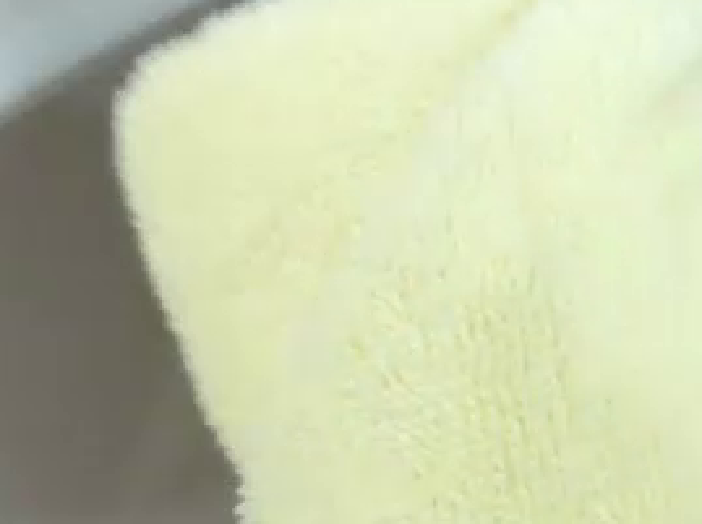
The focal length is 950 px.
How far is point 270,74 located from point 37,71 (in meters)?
0.126

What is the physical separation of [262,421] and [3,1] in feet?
0.350

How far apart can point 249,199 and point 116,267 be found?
5.02 inches

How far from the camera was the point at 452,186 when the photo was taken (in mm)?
89

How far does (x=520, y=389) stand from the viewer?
0.087 metres

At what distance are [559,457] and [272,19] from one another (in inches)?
2.15

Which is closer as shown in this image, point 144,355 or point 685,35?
point 685,35

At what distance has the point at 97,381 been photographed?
0.213 meters

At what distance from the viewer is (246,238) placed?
0.318 feet

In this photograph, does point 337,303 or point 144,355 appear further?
point 144,355

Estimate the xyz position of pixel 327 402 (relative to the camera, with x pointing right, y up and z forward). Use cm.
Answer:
(-0.2, -1.4, 9.3)

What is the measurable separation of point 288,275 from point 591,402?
0.032m

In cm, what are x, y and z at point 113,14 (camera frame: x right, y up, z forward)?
(-5.4, 5.5, 20.2)

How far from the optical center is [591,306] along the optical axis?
0.285 feet

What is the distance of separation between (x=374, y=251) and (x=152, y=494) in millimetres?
141

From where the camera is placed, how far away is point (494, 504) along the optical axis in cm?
8.8

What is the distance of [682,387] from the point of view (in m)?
0.088

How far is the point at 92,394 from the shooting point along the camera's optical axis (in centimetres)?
21.2

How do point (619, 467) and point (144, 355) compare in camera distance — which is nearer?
point (619, 467)

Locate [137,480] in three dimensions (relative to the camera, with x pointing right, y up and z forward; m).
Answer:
(-0.050, -0.049, 0.212)

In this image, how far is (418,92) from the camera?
93 mm
